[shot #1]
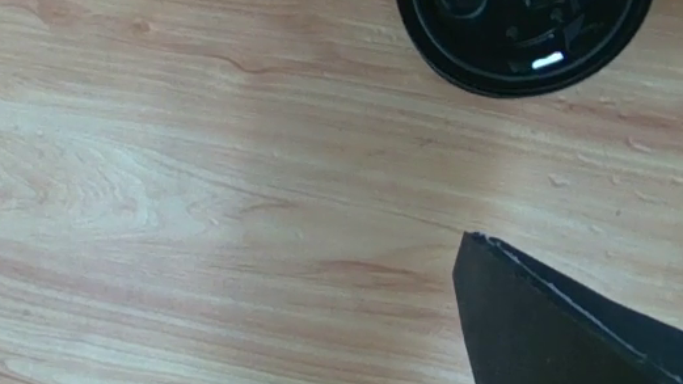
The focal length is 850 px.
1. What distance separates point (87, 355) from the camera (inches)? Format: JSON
{"estimate_in": 16.8}
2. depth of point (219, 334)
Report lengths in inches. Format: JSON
{"estimate_in": 16.5}
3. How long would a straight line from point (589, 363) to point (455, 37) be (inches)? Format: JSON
{"estimate_in": 9.4}
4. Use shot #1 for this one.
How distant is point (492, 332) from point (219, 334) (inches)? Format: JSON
{"estimate_in": 11.8}
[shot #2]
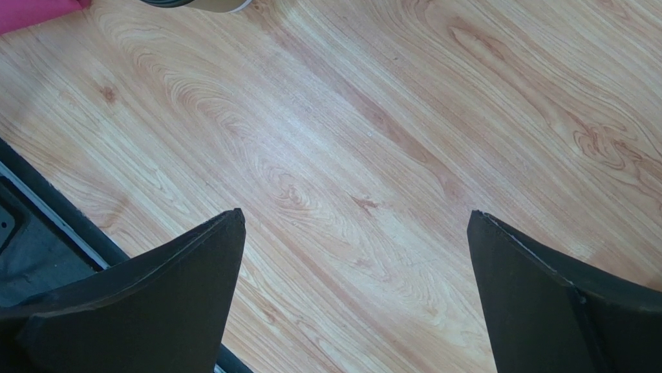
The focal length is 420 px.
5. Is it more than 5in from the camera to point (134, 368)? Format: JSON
{"estimate": false}
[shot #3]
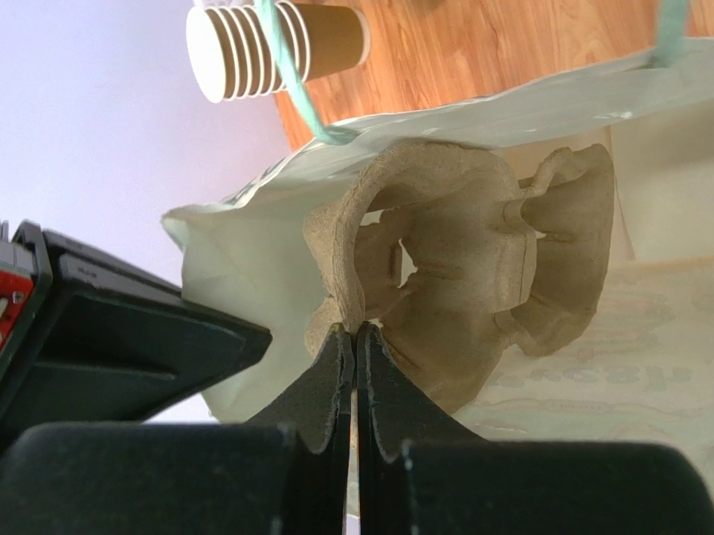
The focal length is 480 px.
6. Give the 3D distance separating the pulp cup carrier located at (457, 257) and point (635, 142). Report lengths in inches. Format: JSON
{"estimate_in": 9.8}
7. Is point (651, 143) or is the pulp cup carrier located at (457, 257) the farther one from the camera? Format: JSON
{"estimate": "point (651, 143)"}
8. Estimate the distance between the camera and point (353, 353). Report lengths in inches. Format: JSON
{"estimate_in": 4.5}
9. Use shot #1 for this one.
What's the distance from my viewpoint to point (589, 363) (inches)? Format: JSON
{"estimate_in": 4.0}
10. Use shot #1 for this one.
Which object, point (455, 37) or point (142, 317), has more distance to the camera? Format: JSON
{"estimate": "point (142, 317)"}
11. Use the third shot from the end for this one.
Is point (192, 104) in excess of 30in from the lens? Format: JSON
{"estimate": false}
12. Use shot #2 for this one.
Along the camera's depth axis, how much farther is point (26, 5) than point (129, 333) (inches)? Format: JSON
{"estimate_in": 11.8}
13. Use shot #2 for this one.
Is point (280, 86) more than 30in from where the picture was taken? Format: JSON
{"estimate": false}
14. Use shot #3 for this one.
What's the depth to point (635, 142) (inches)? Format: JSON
{"estimate_in": 13.4}
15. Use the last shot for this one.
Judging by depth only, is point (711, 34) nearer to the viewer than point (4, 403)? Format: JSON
{"estimate": false}
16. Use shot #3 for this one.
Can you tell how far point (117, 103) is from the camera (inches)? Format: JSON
{"estimate_in": 26.8}
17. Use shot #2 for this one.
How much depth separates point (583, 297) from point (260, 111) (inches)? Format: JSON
{"estimate_in": 11.7}
